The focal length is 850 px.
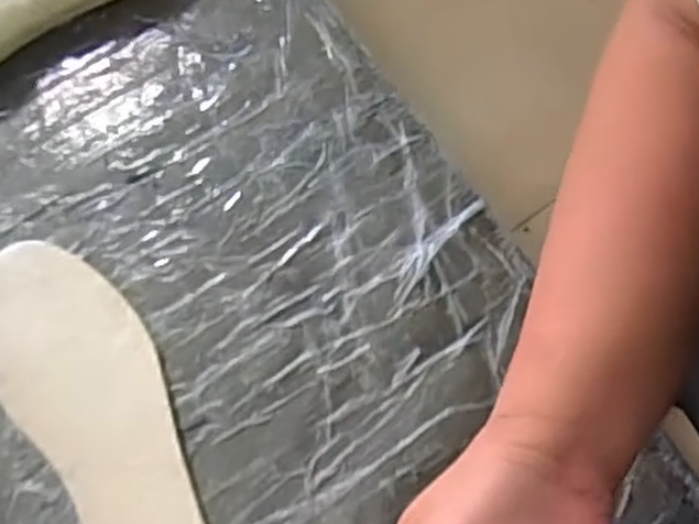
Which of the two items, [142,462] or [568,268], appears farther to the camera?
[142,462]

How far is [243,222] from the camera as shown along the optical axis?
0.57 meters

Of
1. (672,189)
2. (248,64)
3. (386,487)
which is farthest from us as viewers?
(248,64)

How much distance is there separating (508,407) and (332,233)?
24.7 centimetres

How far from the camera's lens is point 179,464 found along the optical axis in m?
0.54

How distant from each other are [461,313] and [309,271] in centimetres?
10.3

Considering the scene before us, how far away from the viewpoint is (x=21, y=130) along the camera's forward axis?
61.3 cm

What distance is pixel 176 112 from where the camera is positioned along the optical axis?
1.959 feet

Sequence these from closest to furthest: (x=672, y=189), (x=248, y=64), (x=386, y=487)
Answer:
(x=672, y=189), (x=386, y=487), (x=248, y=64)

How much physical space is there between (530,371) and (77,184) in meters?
0.38

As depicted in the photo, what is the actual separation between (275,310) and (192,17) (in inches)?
8.89

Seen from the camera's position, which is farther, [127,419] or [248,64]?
[248,64]

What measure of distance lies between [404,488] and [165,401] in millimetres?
157

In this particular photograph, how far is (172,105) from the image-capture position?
0.60 meters

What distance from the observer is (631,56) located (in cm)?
34.3

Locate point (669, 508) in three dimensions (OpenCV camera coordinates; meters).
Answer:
(0.185, 0.141, 0.485)

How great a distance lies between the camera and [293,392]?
54.2 centimetres

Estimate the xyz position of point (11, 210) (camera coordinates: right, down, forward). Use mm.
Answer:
(-225, -36, 597)

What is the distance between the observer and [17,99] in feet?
2.04

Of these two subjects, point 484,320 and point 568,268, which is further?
point 484,320

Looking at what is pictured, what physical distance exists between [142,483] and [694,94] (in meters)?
0.39

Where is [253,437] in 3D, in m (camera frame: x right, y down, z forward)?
(-0.057, 0.107, 0.540)

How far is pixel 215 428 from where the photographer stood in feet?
1.79
